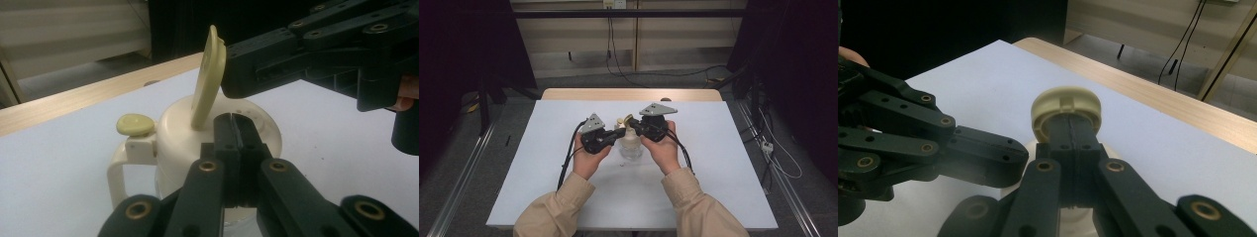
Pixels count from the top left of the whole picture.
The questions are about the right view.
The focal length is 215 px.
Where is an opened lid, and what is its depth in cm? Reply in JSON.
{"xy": [1066, 106], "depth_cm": 14.0}
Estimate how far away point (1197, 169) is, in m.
0.254
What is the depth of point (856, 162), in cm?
6.6
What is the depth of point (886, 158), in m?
0.073
